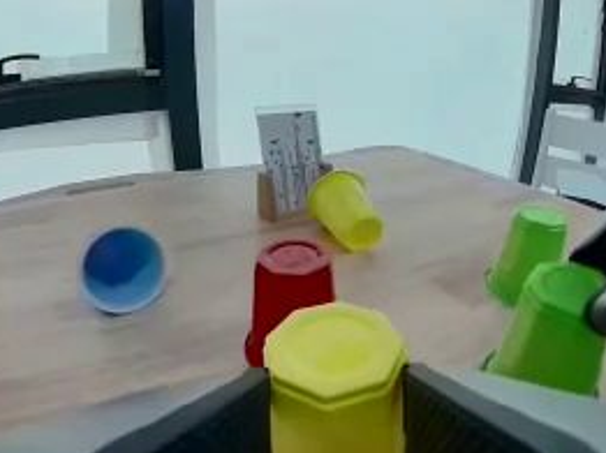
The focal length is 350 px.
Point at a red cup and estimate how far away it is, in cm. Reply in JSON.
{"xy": [294, 271], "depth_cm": 19.8}
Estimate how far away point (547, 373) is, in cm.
13.7
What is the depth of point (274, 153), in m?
0.44
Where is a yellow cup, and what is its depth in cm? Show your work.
Location: (341, 204)
Endpoints: (319, 179), (380, 240)
Size in the image = √((380 - 319)² + (240 - 179)²) = 86 px
Real size ≈ 9.4 cm
Distance from the camera = focal length · real size / size in the image = 350 · 9.4 / 86 = 38.3 cm
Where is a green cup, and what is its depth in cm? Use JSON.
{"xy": [540, 229], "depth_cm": 26.0}
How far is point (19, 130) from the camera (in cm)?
68.3
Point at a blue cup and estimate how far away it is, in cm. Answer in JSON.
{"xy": [123, 266], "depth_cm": 27.5}
